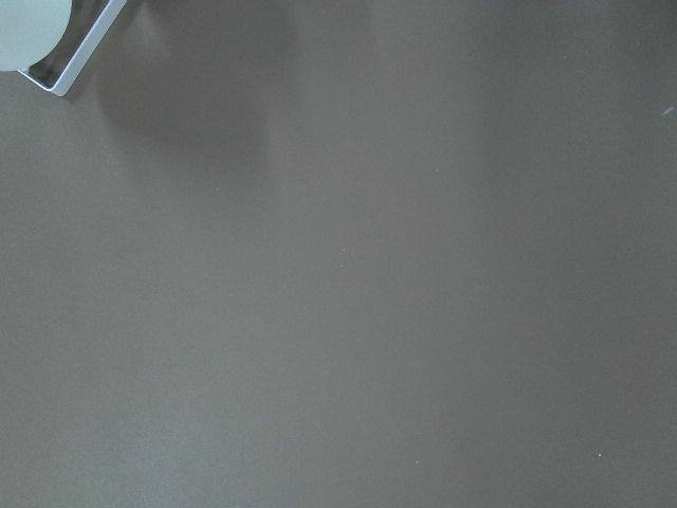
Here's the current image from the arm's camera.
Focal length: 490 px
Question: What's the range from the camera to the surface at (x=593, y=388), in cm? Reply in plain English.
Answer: The surface at (x=593, y=388) is at a depth of 35.0 cm.

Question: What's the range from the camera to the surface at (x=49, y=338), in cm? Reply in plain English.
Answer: The surface at (x=49, y=338) is at a depth of 35.3 cm.

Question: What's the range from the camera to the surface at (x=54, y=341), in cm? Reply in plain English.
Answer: The surface at (x=54, y=341) is at a depth of 35.3 cm.

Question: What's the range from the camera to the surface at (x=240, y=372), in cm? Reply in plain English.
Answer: The surface at (x=240, y=372) is at a depth of 35.2 cm.

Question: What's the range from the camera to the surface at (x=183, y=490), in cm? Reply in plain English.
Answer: The surface at (x=183, y=490) is at a depth of 35.7 cm.

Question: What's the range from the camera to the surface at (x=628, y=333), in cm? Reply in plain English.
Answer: The surface at (x=628, y=333) is at a depth of 34.7 cm.

